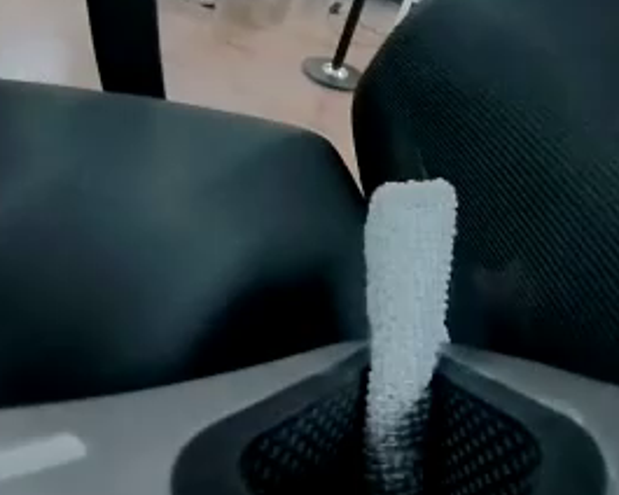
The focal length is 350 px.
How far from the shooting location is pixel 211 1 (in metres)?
1.653

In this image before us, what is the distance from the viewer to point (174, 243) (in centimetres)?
22.4

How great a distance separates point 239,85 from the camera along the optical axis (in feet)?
3.951

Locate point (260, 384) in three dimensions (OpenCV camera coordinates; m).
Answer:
(-0.012, 0.031, 0.084)

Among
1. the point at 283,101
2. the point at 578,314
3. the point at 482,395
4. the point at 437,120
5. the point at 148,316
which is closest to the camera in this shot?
the point at 482,395

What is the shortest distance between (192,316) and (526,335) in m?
0.191

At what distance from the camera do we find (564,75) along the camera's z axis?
0.505 feet

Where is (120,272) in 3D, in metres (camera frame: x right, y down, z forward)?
(-0.106, 0.016, 0.201)

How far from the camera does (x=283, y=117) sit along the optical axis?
1135mm

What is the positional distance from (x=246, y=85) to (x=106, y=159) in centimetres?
111.9

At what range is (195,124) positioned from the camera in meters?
0.283

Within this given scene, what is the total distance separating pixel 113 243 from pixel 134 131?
9.6 cm

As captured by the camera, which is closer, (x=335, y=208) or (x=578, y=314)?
(x=578, y=314)

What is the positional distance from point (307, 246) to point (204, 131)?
126mm

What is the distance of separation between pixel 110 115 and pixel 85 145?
0.037 meters

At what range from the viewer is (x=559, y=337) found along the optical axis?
166 millimetres

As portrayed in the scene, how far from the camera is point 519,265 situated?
18.8 centimetres

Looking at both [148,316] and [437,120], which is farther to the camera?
[437,120]

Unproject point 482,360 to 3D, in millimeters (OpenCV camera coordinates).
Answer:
(42, 30, 82)

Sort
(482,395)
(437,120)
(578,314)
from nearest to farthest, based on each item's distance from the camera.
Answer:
(482,395) < (578,314) < (437,120)

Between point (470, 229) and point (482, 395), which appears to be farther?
point (470, 229)

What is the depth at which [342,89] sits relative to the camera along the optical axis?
4.463ft

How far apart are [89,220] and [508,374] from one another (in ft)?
0.743
